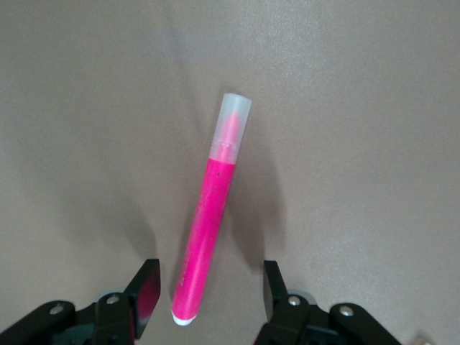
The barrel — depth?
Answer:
About 14.6 cm.
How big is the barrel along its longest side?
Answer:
About 9.3 cm, I think.
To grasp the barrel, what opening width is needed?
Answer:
1.5 cm wide.
